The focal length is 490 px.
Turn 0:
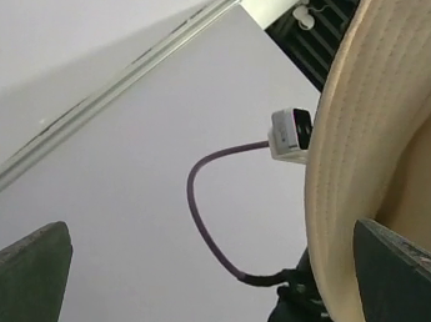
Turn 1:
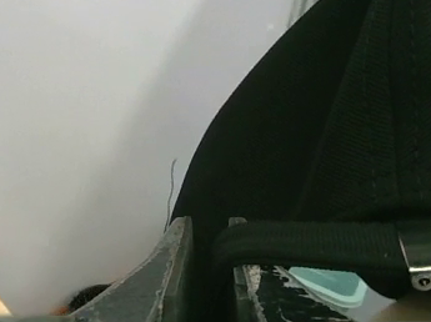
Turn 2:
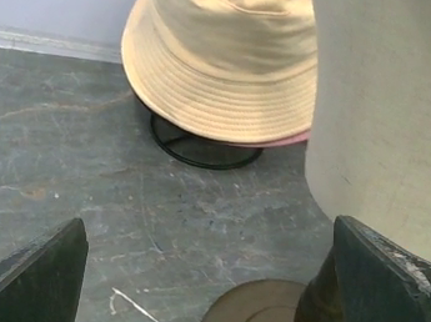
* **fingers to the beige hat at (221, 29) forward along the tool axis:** 11.1 inches
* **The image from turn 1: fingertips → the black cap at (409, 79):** 2.8 inches
